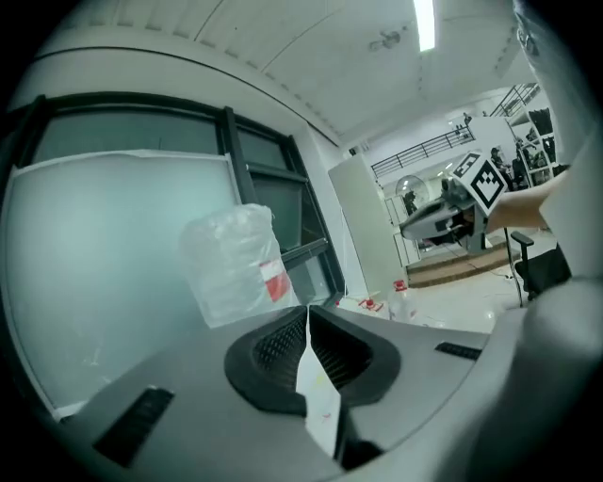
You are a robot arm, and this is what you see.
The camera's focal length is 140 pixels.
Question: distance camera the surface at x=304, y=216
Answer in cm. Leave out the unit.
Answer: 171

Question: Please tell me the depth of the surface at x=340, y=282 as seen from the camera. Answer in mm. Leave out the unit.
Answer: 1656

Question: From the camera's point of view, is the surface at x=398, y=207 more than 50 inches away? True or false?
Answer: true

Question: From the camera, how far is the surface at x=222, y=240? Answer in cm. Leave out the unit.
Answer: 28

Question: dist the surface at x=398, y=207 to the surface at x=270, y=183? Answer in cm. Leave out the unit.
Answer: 178

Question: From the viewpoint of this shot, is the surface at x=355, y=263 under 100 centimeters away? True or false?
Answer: false

